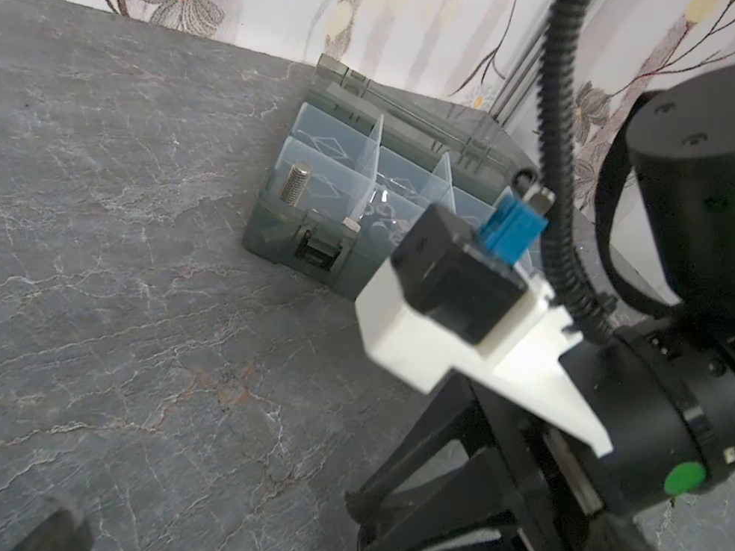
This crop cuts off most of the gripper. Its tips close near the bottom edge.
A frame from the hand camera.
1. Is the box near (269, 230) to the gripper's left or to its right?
Easy: left.
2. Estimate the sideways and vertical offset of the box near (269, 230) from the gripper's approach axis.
Go 4.1 cm to the left and 5.0 cm down.
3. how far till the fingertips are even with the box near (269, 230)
23.5 cm.
